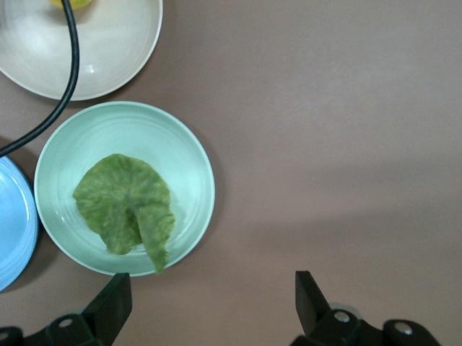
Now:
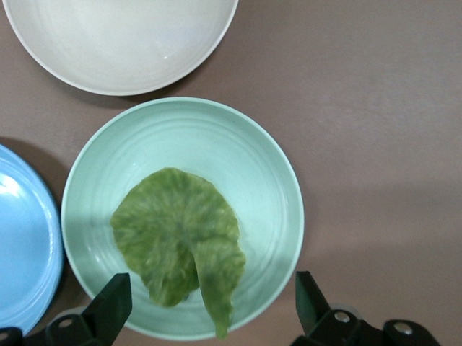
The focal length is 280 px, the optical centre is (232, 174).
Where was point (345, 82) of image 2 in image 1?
[247, 86]
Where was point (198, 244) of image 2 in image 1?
[140, 208]
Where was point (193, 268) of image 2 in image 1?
[138, 227]
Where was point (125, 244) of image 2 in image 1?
[86, 211]
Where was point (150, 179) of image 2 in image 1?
[102, 163]
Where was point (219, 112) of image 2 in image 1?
[151, 112]
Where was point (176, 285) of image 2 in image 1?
[126, 239]
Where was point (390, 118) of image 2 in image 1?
[280, 113]
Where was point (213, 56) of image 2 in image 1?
[147, 67]
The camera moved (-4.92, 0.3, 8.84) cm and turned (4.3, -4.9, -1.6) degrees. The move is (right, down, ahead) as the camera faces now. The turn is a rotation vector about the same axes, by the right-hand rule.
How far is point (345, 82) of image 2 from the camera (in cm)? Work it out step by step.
Same point in image 1: (247, 86)
Lens distortion: small
Without the rotation = (247, 86) rotated by (-4.3, 4.9, 1.6) degrees = (273, 109)
Parallax in x = 273 − 345 = -72 px
Pixels from centre = 273 − 232 = 41 px
Depth = (focal length × move right − pixels from centre × move ahead) ÷ parallax = (280 × (-4.92) − 41 × 8.84) ÷ (-72) = (-1377.6 − 362.44) ÷ (-72) = -1740.04 ÷ (-72) = 24.2 cm
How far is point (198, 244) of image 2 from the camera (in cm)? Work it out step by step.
Same point in image 1: (140, 208)
Lens distortion: small
Without the rotation = (140, 208) rotated by (-4.3, 4.9, 1.6) degrees = (164, 226)
Parallax in x = 164 − 198 = -34 px
Pixels from centre = 164 − 232 = -68 px
Depth = (focal length × move right − pixels from centre × move ahead) ÷ parallax = (280 × (-4.92) − (-68) × 8.84) ÷ (-34) = (-1377.6 − (-601.12)) ÷ (-34) = -776.48 ÷ (-34) = 22.8 cm
